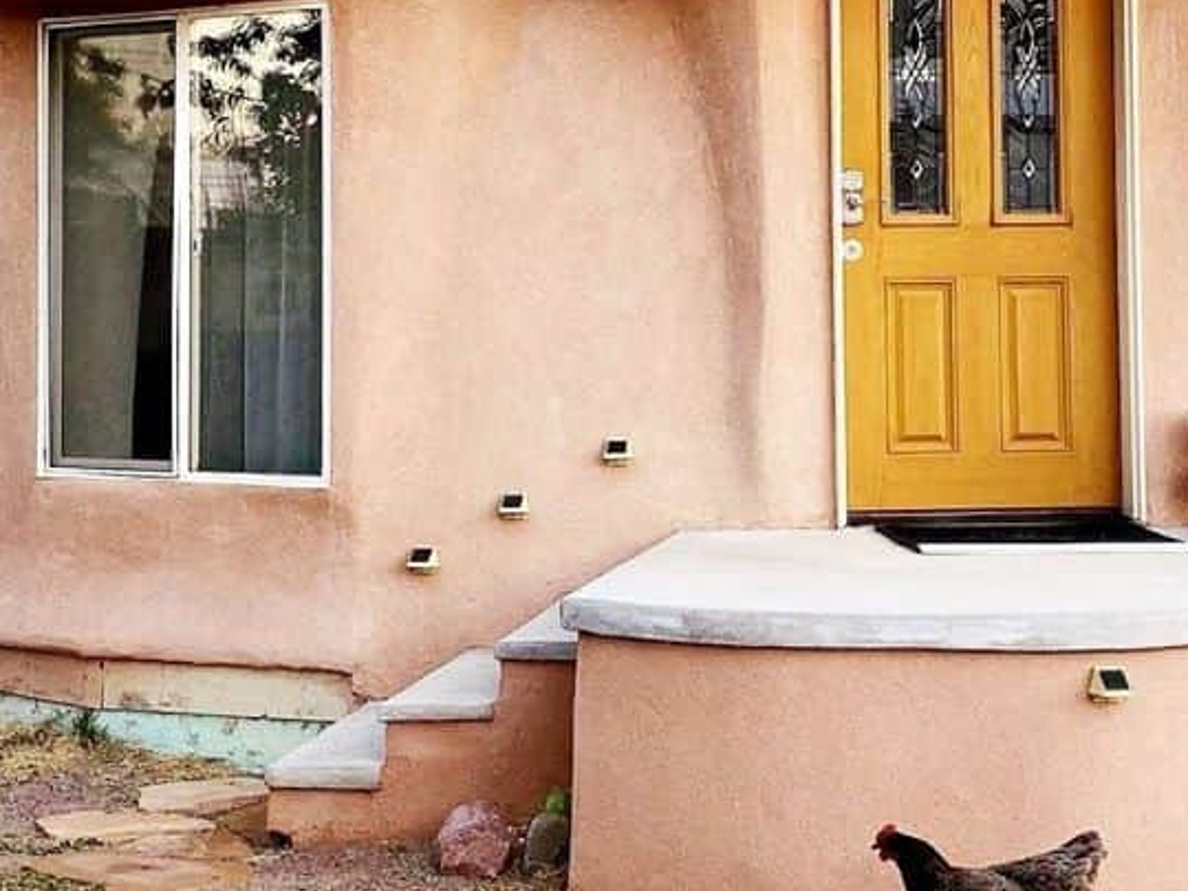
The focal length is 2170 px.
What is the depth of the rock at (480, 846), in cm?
619.1
